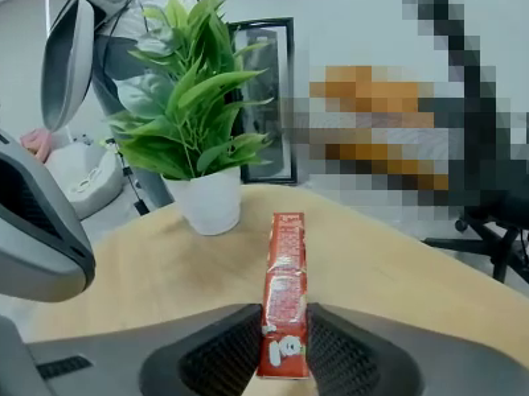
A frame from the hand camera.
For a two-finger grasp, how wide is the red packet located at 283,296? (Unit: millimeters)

The width of the red packet located at 283,296 is 25 millimeters.

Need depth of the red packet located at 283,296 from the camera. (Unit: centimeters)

The red packet located at 283,296 appears at a camera distance of 11.3 centimeters.

